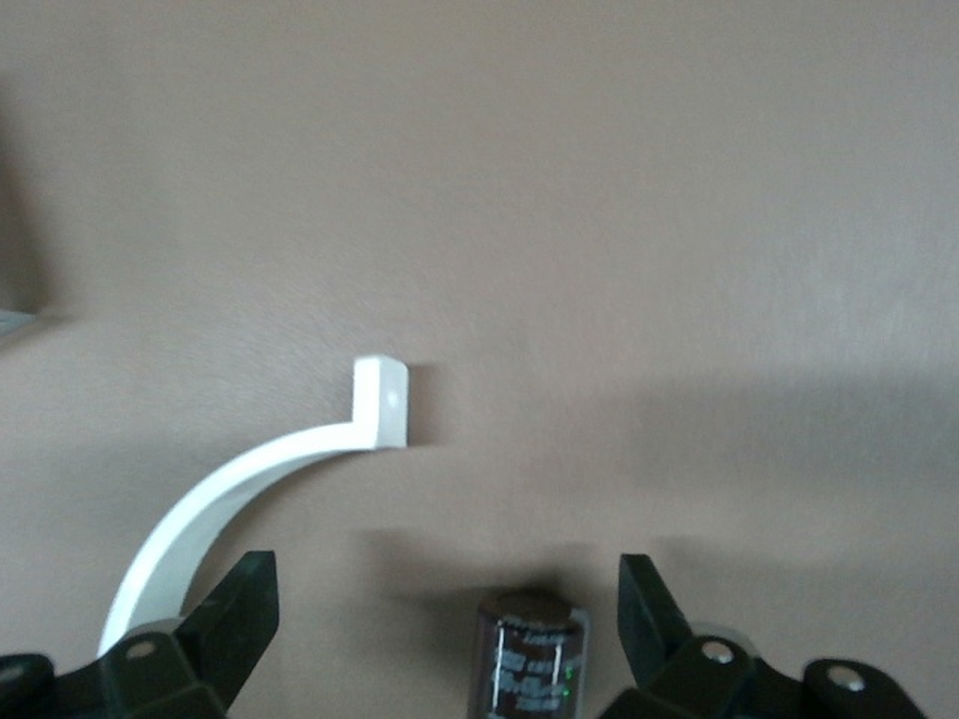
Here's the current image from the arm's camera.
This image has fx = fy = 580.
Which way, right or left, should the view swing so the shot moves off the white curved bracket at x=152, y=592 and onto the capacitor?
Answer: right
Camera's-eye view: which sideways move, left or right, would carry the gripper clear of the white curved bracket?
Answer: right
